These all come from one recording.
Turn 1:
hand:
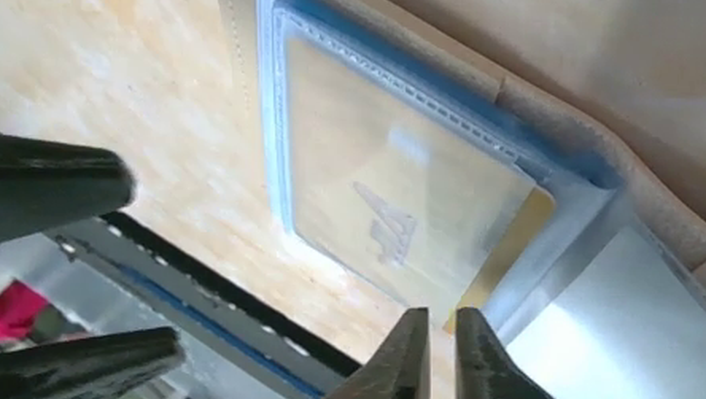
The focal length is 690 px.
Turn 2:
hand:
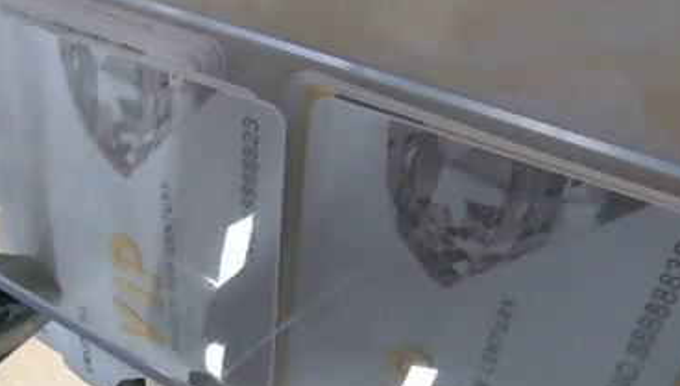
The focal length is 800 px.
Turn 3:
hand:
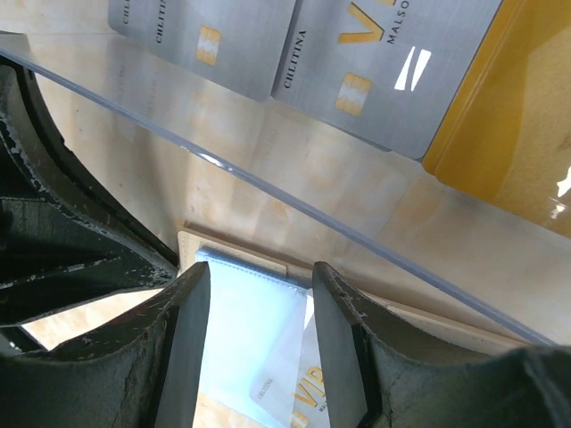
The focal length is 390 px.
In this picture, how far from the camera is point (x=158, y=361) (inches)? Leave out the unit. 3.0
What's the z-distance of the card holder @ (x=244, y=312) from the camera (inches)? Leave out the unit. 7.1
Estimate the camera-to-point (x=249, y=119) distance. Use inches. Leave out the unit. 5.9
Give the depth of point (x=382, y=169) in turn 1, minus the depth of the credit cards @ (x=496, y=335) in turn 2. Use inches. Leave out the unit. 0.9
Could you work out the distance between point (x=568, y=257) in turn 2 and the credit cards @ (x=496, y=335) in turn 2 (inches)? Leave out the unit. 0.7
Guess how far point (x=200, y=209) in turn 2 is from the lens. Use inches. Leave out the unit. 5.2
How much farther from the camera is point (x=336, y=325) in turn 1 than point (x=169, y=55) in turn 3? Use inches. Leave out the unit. 5.9
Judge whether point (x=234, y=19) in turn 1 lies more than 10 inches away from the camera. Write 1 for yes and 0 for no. 0
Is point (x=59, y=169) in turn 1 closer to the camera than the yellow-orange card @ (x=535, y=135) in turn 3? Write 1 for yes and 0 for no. 0
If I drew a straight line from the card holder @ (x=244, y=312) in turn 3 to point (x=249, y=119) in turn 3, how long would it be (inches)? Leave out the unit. 3.5
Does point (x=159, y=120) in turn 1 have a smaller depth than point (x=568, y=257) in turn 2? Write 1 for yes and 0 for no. 0
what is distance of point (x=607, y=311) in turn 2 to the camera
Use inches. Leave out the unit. 4.1
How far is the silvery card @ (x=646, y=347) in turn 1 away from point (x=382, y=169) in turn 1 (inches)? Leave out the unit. 2.4
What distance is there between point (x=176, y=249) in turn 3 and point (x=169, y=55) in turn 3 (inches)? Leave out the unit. 3.8
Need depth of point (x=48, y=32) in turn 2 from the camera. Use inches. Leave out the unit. 5.2
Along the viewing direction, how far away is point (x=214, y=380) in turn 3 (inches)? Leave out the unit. 8.2
